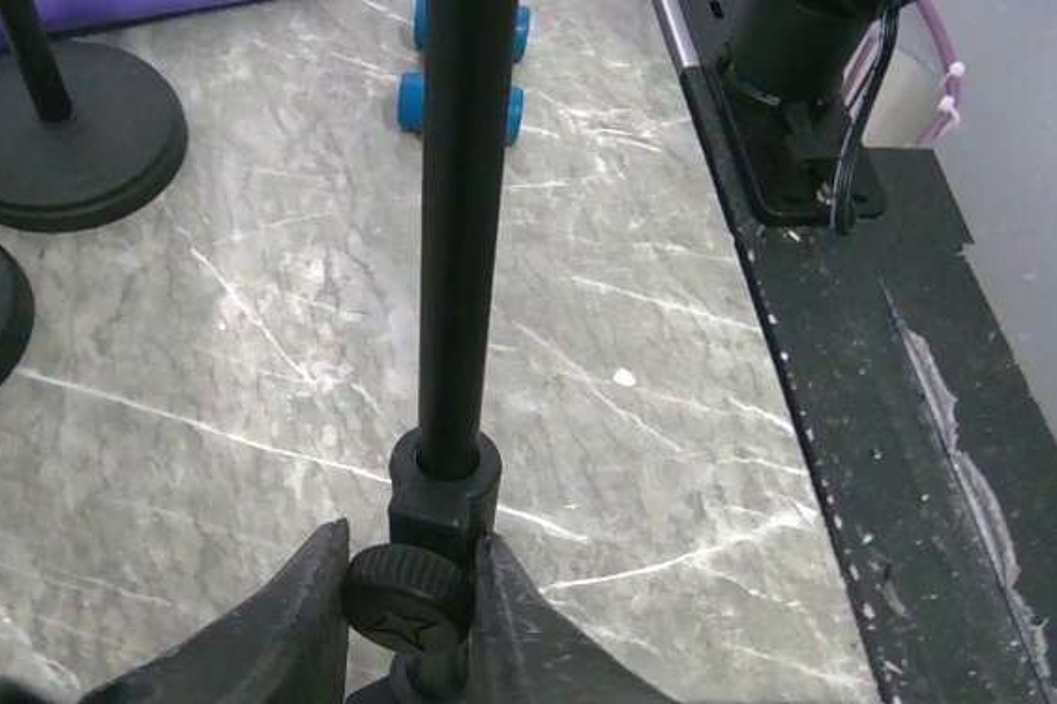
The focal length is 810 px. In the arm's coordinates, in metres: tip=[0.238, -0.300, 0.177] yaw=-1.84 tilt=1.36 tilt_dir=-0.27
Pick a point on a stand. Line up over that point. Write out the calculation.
Stand: pixel (62, 122)
Where the gripper would land: (416, 549)
Offset right in the image ~ -0.178 m
Offset up in the image ~ 0.262 m
Image right, in the arm's axes = (cos(yaw), sin(yaw)) = (cos(-1.84), sin(-1.84)) = (-0.266, -0.964)
Image up, in the arm's axes = (-sin(yaw), cos(yaw)) = (0.964, -0.266)
Move = offset right * image right + offset up * image up = -0.178 * (-0.266, -0.964) + 0.262 * (0.964, -0.266) = (0.300, 0.102) m
Goal = tip + move = (0.238, -0.300) + (0.300, 0.102) = (0.538, -0.198) m
Distance to move = sqrt(0.300**2 + 0.102**2) = 0.317 m
Lined up to begin with (within 0.02 m)? 0.317 >= 0.02, so no
